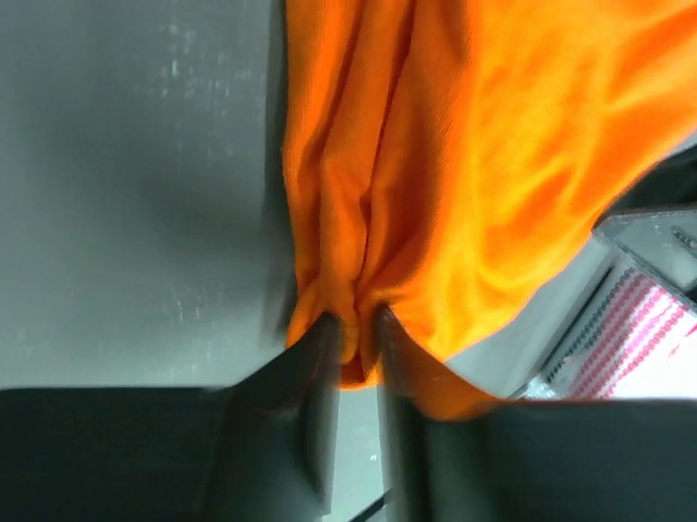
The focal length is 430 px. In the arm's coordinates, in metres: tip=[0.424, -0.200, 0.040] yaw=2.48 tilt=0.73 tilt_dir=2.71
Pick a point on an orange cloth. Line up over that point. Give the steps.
Orange cloth: at (463, 135)
Spot straight below the gripper: (356, 316)
Offset right in the image ~ 0.030 m
Offset up in the image ~ 0.062 m
Image right, in the arm's axes = (cos(yaw), sin(yaw)) = (cos(2.48), sin(2.48)) = (-0.789, 0.614)
Image up, in the arm's axes = (-sin(yaw), cos(yaw)) = (-0.614, -0.789)
Move = offset right * image right + offset up * image up = 0.030 * (-0.789, 0.614) + 0.062 * (-0.614, -0.789) = (-0.062, -0.030) m
Target = tip + move = (0.424, -0.200) + (-0.062, -0.030) = (0.362, -0.230) m
Distance to move = sqrt((-0.062)**2 + (-0.030)**2) = 0.069 m
Lined up to begin with (within 0.02 m)? 0.069 >= 0.02, so no
